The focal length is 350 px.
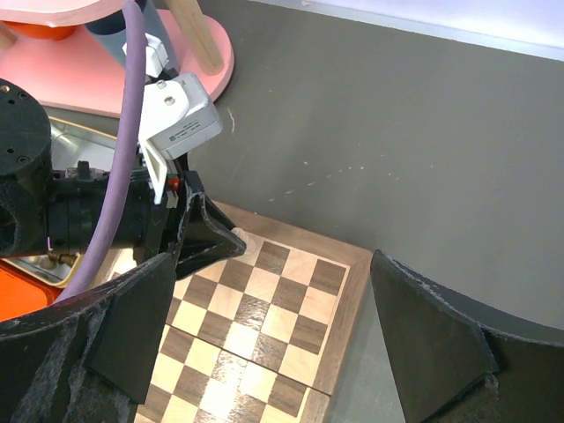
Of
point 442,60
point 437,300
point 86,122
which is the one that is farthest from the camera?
point 86,122

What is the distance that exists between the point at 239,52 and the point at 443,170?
0.324 metres

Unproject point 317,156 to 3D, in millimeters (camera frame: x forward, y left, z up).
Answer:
(424, -44, 71)

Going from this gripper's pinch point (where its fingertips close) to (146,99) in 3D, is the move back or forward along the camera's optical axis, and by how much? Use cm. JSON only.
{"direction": "forward", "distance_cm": 4.6}

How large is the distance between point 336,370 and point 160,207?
0.224 meters

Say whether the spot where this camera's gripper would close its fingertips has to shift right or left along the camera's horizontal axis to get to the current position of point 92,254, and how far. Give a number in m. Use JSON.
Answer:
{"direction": "left", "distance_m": 0.067}

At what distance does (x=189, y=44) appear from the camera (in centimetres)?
40.6

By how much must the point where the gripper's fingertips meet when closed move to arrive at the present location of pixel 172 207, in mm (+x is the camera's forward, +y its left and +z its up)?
(86, 71, 25)

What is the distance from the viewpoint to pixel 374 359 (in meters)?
0.345

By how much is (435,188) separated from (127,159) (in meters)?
0.349

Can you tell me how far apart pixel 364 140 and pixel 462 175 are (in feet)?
0.387

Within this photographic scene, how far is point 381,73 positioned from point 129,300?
1.443 feet

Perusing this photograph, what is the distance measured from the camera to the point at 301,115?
44.7 cm

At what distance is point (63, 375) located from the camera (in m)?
0.071

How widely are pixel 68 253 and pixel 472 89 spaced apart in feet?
1.504

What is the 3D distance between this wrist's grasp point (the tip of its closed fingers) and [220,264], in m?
0.237

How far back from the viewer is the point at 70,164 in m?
0.477

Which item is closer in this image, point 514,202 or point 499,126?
point 514,202

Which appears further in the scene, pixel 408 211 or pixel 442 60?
pixel 442 60

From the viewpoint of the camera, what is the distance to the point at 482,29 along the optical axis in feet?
1.446

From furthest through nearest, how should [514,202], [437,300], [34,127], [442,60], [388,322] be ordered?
[442,60] → [514,202] → [34,127] → [388,322] → [437,300]

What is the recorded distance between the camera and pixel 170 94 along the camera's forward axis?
0.196 metres

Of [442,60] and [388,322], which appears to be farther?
[442,60]

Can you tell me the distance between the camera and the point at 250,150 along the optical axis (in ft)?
1.451

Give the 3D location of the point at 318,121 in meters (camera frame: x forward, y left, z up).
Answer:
(0.440, -0.047, 0.119)

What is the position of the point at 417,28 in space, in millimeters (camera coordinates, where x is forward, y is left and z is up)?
(460, -182, 250)

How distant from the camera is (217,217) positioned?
0.317m
